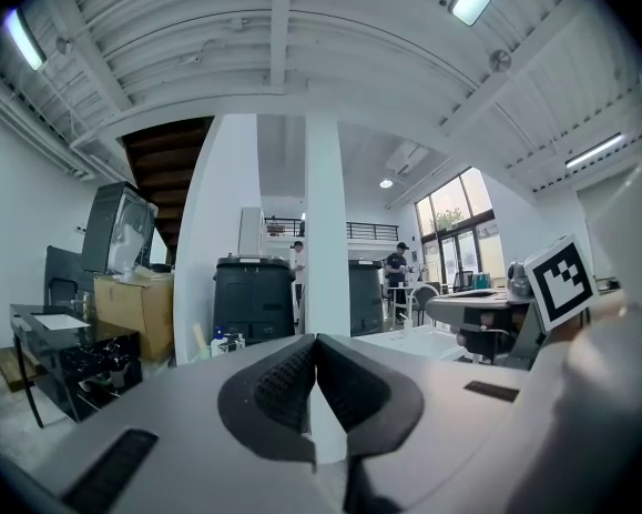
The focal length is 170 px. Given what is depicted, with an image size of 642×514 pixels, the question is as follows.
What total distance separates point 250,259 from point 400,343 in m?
1.090

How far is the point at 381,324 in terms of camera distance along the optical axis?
4.136 ft

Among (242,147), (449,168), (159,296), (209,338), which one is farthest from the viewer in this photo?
(449,168)

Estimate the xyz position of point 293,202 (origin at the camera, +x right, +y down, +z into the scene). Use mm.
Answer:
(-1007, -1994, 5880)

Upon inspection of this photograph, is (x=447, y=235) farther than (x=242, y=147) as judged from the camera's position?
Yes

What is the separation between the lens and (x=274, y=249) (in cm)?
512.5

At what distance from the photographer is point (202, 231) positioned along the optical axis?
107.3cm

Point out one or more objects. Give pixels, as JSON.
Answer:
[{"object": "white ribbed metal ceiling", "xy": [276, 43]}]

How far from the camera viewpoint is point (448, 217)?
16.465ft

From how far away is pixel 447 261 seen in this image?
520.3cm

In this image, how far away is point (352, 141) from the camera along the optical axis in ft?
12.570

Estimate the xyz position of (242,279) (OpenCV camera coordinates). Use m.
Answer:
(-0.523, 0.151, 1.046)

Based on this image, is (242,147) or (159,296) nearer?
(159,296)

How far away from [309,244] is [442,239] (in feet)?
20.541

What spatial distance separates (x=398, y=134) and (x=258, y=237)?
2.042 metres

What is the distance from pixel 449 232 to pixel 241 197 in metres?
6.271

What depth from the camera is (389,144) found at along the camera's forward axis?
388.7cm

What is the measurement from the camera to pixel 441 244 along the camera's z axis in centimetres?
533.6
